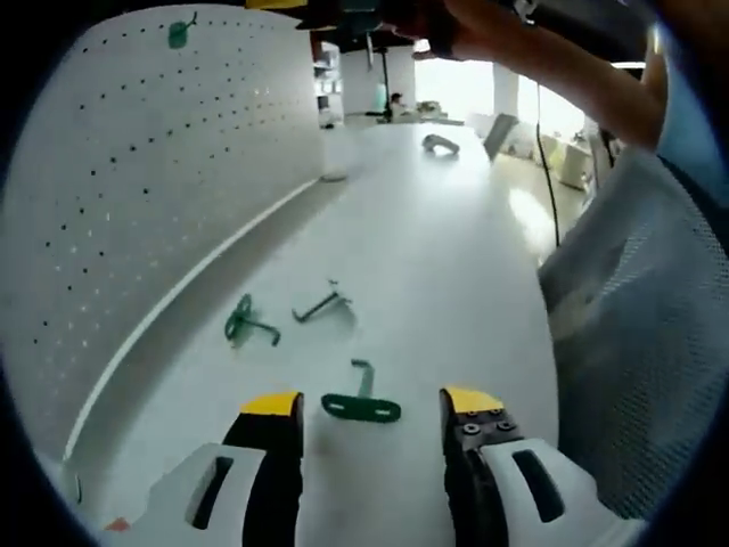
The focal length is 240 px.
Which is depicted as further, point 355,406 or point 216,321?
point 216,321

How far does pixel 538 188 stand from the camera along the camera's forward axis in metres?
2.718

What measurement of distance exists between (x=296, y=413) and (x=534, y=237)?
89.26 inches

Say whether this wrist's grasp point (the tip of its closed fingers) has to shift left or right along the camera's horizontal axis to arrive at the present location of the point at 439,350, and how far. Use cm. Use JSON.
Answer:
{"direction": "right", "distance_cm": 5.2}

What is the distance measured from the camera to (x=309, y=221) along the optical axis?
0.324m

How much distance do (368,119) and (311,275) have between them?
2078 mm

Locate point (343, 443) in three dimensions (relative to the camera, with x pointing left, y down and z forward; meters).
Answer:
(0.014, 0.094, 0.114)

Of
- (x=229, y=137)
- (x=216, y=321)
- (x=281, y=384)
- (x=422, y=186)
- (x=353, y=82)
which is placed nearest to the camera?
(x=281, y=384)

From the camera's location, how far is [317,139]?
0.432 m

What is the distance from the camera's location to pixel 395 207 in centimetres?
33.8

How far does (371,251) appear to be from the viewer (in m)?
0.257

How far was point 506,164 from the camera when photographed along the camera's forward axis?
3.634 metres

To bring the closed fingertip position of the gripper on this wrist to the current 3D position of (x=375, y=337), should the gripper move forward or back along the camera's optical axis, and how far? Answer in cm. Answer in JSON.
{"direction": "forward", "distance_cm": 4.8}

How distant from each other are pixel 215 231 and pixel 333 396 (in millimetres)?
267

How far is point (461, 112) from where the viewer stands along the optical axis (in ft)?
12.598

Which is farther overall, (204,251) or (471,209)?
(471,209)

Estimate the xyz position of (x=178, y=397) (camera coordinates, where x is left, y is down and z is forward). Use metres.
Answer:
(0.150, 0.093, 0.130)

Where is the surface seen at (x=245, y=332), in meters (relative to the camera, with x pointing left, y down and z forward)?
(0.103, 0.044, 0.181)

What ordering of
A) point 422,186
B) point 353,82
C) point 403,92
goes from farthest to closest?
point 403,92 → point 353,82 → point 422,186

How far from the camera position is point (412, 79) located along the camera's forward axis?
11.876 feet

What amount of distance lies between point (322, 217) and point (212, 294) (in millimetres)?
184

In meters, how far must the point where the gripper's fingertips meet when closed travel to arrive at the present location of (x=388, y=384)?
0.029

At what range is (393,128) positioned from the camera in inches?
50.31

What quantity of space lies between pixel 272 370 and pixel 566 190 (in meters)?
4.364

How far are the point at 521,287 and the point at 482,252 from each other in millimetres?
63

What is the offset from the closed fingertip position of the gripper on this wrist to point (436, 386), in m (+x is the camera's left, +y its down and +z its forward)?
(-0.046, 0.018, 0.014)

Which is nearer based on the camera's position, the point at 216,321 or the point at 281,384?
the point at 281,384
